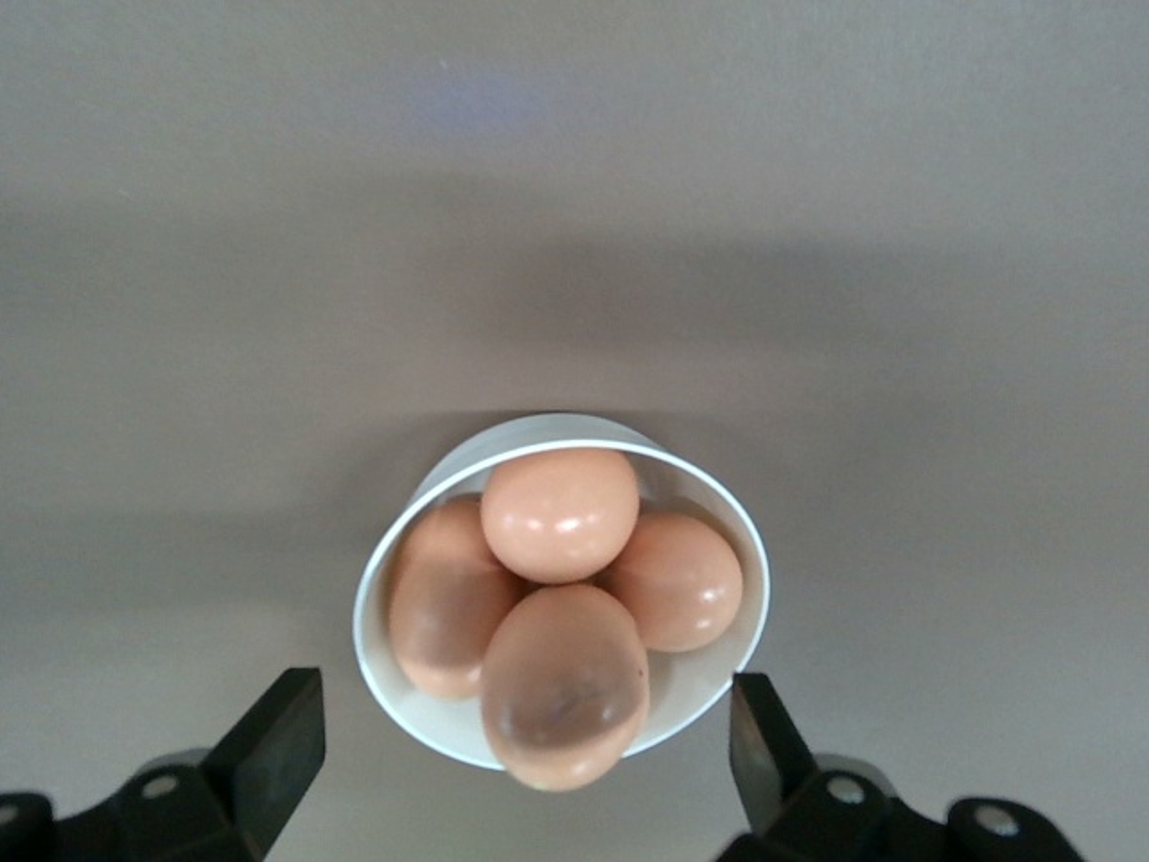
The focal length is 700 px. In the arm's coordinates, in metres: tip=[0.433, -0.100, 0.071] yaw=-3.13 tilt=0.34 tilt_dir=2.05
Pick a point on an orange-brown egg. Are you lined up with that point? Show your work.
Orange-brown egg: pixel (453, 593)
Going straight down, the gripper lands at: (533, 686)
Error right in the image: about -0.018 m
Error up in the image: about 0.005 m
Image right, in the arm's axes = (cos(yaw), sin(yaw)) = (cos(-3.13), sin(-3.13)) = (-1.000, -0.012)
Image up, in the arm's axes = (-sin(yaw), cos(yaw)) = (0.012, -1.000)
Move = error right * image right + error up * image up = -0.018 * (-1.000, -0.012) + 0.005 * (0.012, -1.000) = (0.018, -0.005) m
Goal = tip + move = (0.433, -0.100) + (0.018, -0.005) = (0.451, -0.105) m
Distance to move = sqrt(0.018^2 + (-0.005)^2) = 0.019 m
Lined up (within 0.02 m)? 0.019 < 0.02, so yes
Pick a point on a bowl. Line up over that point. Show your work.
Bowl: pixel (688, 681)
Going straight down, the gripper lands at: (533, 686)
Error right in the image: about 0.052 m
Error up in the image: about -0.039 m
Image right, in the arm's axes = (cos(yaw), sin(yaw)) = (cos(-3.13), sin(-3.13)) = (-1.000, -0.012)
Image up, in the arm's axes = (-sin(yaw), cos(yaw)) = (0.012, -1.000)
Move = error right * image right + error up * image up = 0.052 * (-1.000, -0.012) + (-0.039) * (0.012, -1.000) = (-0.052, 0.038) m
Goal = tip + move = (0.433, -0.100) + (-0.052, 0.038) = (0.381, -0.062) m
Distance to move = sqrt((-0.052)^2 + 0.038^2) = 0.064 m
Already lined up (within 0.02 m)? 0.064 >= 0.02, so no
